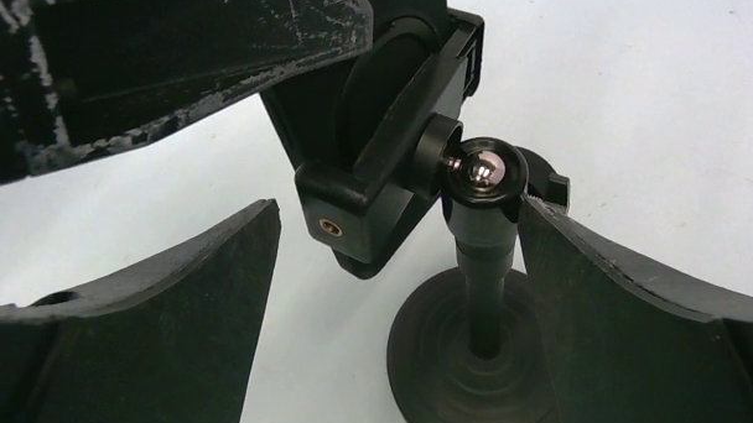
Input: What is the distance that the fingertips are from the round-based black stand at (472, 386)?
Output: Approximately 15.7cm
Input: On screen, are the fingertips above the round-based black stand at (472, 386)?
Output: Yes
